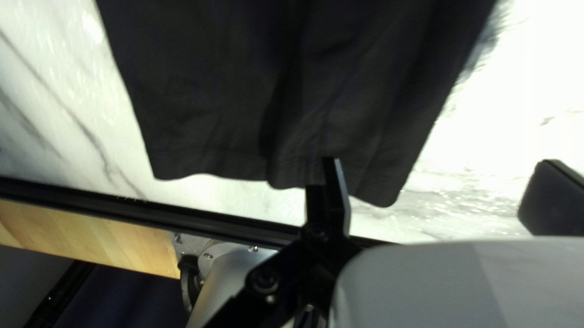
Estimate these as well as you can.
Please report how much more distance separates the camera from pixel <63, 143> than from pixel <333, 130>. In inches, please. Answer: about 2.6 in
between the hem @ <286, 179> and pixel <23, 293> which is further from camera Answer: pixel <23, 293>
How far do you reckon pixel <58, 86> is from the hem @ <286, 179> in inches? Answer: about 6.8 in
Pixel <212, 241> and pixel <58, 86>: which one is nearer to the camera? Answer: pixel <58, 86>
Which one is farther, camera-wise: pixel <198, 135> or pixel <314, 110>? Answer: pixel <198, 135>
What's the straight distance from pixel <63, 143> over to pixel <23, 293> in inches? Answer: about 17.7 in
